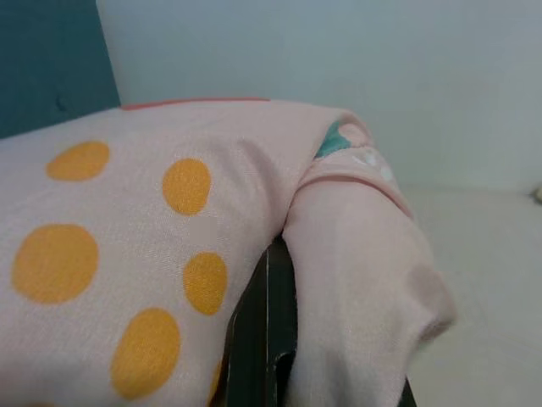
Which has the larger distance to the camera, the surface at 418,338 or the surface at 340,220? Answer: The surface at 340,220.
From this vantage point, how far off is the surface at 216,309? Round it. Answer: The camera is 7 centimeters from the surface at 216,309.
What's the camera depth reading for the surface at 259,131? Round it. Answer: Roughly 10 centimeters from the viewpoint.
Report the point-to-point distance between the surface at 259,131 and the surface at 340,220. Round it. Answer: Estimated: 4 centimeters.
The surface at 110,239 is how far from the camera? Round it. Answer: It's 6 centimeters away.
